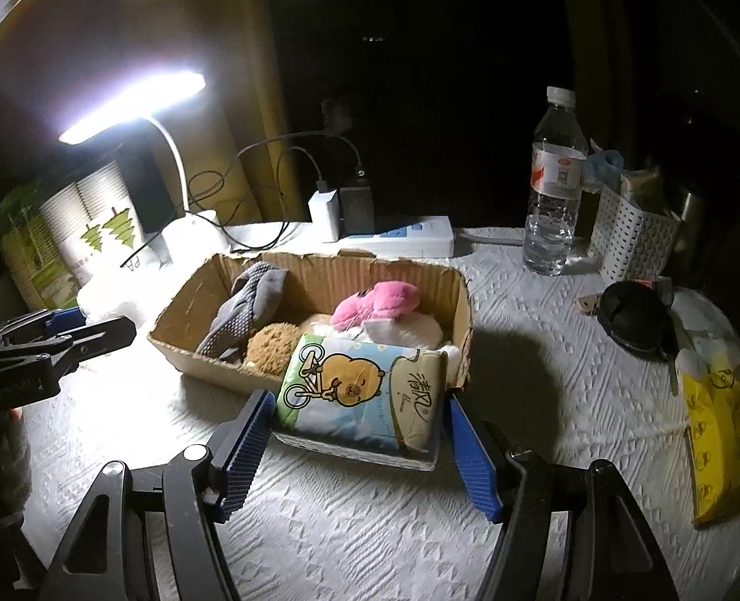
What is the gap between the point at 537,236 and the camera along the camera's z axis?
31.4 centimetres

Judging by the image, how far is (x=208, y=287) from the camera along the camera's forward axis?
29.3cm

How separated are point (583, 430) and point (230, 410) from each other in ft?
0.96

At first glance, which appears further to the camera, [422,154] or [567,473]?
[422,154]

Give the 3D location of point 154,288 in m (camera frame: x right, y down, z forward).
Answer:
(-0.326, -0.021, 0.379)

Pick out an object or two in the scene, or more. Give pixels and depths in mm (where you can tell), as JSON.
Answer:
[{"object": "pink plush", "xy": [378, 302], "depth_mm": 229}, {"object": "grey sock", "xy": [248, 304], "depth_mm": 265}, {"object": "white basket", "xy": [631, 239]}, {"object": "water bottle", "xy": [555, 185]}, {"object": "tissue pack", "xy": [362, 389], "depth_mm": 108}, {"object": "yellow pack", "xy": [719, 433]}]

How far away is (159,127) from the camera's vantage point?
0.25 meters

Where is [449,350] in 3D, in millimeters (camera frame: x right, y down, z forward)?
(52, 32, 191)

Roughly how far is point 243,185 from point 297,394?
21.68 inches

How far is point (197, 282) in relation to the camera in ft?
0.91

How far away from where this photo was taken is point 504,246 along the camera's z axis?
0.39 metres

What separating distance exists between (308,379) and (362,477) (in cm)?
11.8

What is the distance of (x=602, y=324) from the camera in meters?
0.24

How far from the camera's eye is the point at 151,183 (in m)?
0.45

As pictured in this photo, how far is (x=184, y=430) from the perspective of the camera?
213mm

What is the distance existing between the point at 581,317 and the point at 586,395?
0.329 ft

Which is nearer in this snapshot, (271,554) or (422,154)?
(271,554)

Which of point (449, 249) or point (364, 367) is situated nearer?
point (364, 367)
